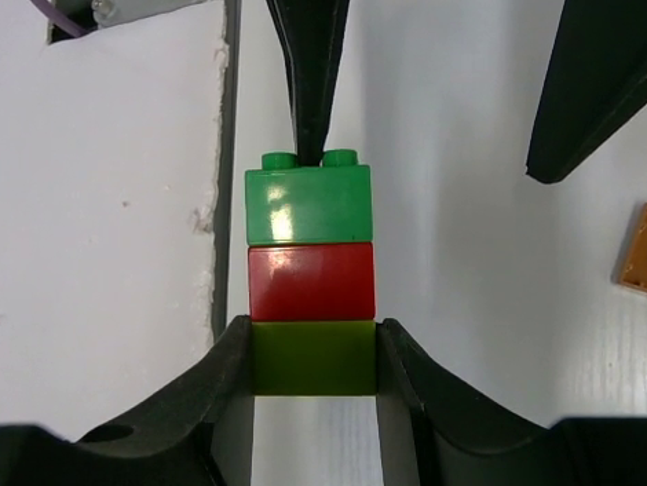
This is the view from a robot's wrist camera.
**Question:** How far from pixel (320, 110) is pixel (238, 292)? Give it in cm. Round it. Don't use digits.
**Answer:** sixteen centimetres

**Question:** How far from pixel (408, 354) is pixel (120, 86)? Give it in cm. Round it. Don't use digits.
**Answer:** twenty-seven centimetres

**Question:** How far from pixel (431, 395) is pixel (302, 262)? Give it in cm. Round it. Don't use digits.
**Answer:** six centimetres

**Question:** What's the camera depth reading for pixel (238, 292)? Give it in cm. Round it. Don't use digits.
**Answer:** twenty-seven centimetres

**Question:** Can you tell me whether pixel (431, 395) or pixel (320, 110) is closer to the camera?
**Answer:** pixel (431, 395)

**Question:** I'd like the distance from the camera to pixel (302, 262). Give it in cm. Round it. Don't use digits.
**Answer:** fourteen centimetres

